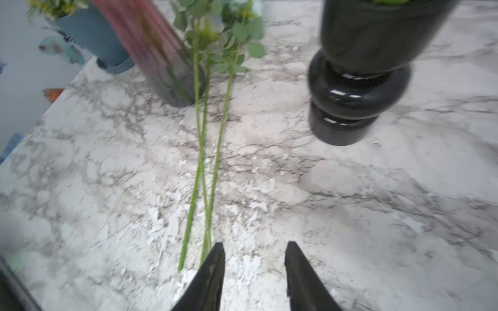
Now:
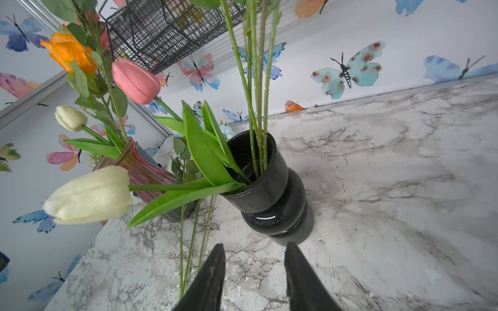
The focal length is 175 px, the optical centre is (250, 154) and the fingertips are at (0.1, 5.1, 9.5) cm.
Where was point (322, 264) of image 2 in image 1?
[377, 166]
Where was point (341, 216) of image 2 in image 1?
[403, 122]
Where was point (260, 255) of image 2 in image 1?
[298, 152]
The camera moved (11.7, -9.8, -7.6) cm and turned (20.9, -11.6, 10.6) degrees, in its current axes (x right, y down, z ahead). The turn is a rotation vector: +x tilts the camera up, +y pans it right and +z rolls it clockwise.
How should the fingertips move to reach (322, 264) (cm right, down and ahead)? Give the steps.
Match in image 1: (377, 166)
Lens distortion: small
With the camera's turn undone = (377, 166) rotated by (-20.9, 11.6, -10.6) degrees = (463, 209)
Shift in x = 463 - 322 = 141 px
Pixels from centre = 463 - 250 = 213 px
Depth = (focal length · move right - pixels from centre · move ahead) / shift = (175 · 11.7 - 213 · (-7.6)) / 141 = (2047.5 - (-1618.8)) / 141 = 3666.3 / 141 = 26.0 cm
Right of the camera ≈ 10.8 cm
Down from the camera ≈ 15.3 cm
Offset = (right, down, depth) - fingertips = (10.8, 15.3, 26.0) - (0.1, 5.1, 9.5) = (10.7, 10.2, 16.5) cm
Between the fingers? no
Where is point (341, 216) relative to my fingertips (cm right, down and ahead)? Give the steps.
Match in image 1: (403, 122)
Lens distortion: small
With the camera's turn undone = (403, 122) rotated by (-20.9, 11.6, -10.6) degrees = (468, 149)
Shift in x = 468 - 341 = 127 px
Pixels from centre = 468 - 250 = 218 px
Depth = (focal length · move right - pixels from centre · move ahead) / shift = (175 · 11.7 - 218 · (-7.6)) / 127 = (2047.5 - (-1656.8)) / 127 = 3704.3 / 127 = 29.2 cm
Right of the camera ≈ 15.3 cm
Down from the camera ≈ 9.7 cm
Offset = (right, down, depth) - fingertips = (15.3, 9.7, 29.2) - (0.1, 5.1, 9.5) = (15.2, 4.6, 19.7) cm
Between the fingers? no
